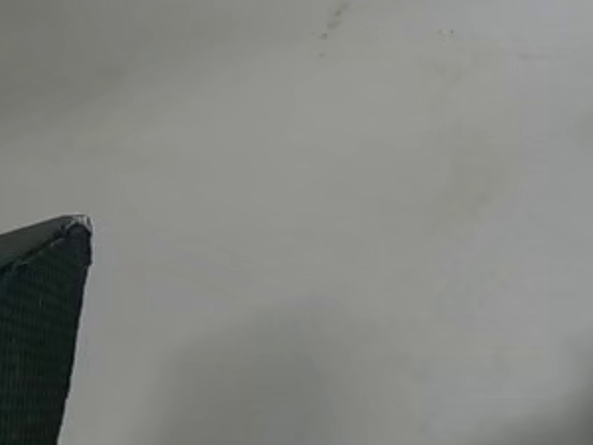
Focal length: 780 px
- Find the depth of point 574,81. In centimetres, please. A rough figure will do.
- Approximately 18 centimetres
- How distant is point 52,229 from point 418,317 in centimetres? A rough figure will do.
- Approximately 8 centimetres
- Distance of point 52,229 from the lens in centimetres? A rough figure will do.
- Approximately 9 centimetres
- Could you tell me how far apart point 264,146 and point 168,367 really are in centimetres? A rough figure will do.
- Approximately 6 centimetres
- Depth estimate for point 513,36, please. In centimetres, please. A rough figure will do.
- Approximately 20 centimetres
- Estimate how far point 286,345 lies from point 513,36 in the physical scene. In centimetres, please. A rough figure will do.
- Approximately 11 centimetres
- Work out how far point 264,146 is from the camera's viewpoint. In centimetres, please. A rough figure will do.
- Approximately 17 centimetres
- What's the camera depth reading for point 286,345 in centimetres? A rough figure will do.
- Approximately 14 centimetres
